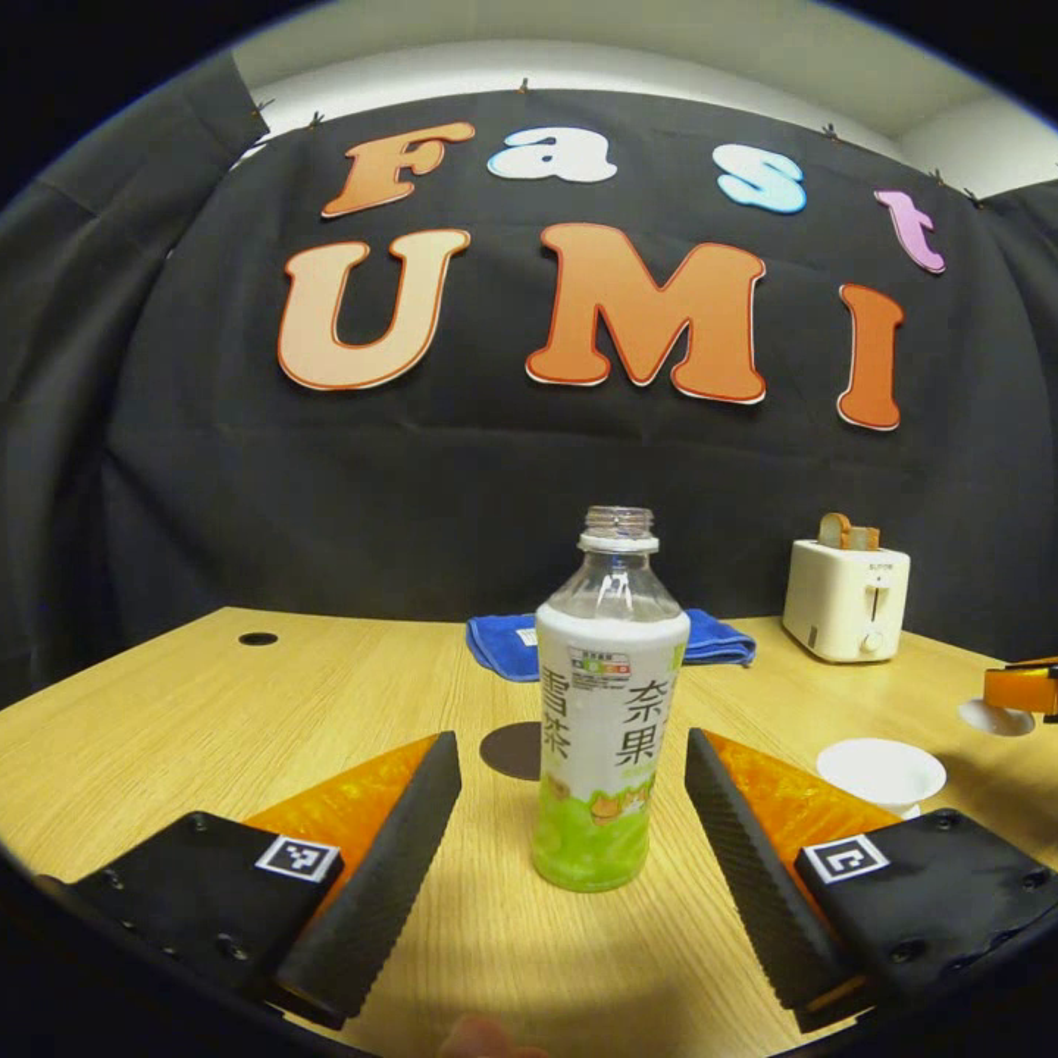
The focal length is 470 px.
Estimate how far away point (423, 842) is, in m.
0.10
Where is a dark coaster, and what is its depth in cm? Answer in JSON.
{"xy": [509, 747], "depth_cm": 35.3}
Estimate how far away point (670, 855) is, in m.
0.22
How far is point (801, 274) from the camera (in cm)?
62.7
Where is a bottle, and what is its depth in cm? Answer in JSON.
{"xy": [613, 622], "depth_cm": 16.0}
